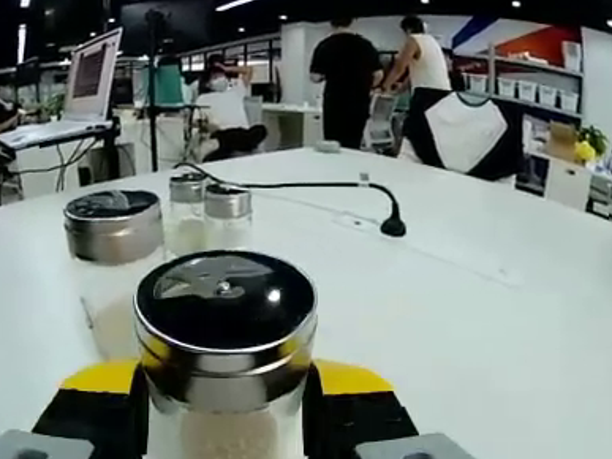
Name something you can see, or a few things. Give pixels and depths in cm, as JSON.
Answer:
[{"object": "seasoning bottle", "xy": [226, 371], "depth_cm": 7.4}]

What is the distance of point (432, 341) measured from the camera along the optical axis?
25.2 cm

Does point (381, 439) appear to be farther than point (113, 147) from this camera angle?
No

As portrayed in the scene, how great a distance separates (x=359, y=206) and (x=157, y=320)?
498mm

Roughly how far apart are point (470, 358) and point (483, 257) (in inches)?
8.31

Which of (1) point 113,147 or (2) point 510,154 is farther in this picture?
(2) point 510,154

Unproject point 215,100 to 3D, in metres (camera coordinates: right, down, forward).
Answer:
(-0.673, -1.013, 2.402)

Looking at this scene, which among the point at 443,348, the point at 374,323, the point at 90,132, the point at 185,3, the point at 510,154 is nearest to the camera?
the point at 443,348

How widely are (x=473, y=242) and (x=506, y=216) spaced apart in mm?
214

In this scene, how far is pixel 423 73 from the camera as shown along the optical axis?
2450 mm

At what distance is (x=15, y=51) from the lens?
10.906ft

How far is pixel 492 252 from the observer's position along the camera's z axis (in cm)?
41.8

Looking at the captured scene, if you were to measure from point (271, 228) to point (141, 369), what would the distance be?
35.5 cm

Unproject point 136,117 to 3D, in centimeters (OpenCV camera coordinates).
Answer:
(-105.1, -71.8, 183.7)

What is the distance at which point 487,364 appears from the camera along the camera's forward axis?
0.736 feet

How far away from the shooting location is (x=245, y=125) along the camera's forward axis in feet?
8.645

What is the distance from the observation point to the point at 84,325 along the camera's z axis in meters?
0.219

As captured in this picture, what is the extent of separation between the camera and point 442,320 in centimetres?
27.9
